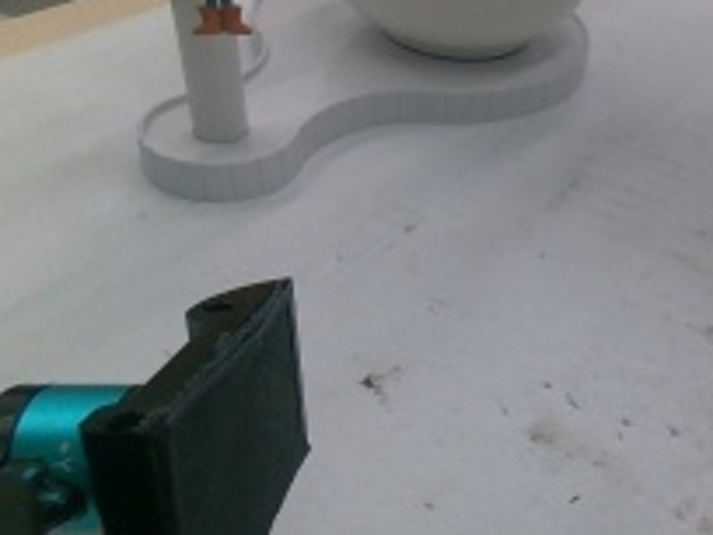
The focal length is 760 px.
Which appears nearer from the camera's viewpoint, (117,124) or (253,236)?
(253,236)

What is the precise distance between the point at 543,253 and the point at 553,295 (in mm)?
24

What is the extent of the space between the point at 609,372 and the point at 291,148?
0.480 feet

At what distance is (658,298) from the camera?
0.802ft

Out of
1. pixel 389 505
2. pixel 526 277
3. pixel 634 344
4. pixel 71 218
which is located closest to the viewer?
pixel 389 505

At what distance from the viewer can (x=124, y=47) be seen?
0.383 metres

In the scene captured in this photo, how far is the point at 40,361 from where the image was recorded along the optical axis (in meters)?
0.220

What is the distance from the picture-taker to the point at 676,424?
0.657 feet

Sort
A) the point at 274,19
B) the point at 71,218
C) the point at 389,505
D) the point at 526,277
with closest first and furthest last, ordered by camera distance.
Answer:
the point at 389,505, the point at 526,277, the point at 71,218, the point at 274,19

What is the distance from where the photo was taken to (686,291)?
0.247 m

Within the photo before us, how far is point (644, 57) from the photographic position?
41.2 centimetres

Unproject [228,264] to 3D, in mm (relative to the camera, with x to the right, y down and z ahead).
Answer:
(-39, -1, 256)

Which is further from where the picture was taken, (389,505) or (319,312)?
(319,312)

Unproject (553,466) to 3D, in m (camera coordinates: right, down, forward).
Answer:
(0.051, 0.052, 0.189)

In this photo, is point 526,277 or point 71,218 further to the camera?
point 71,218

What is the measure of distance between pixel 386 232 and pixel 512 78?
0.119 meters

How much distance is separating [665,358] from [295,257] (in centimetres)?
12.5

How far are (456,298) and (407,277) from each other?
1.9 centimetres

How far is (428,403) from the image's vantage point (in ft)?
0.680

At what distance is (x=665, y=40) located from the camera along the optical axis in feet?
1.429

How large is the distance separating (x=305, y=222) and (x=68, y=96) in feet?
0.431

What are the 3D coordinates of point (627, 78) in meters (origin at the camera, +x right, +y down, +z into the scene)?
(0.143, -0.100, 0.387)

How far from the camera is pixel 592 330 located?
231 mm
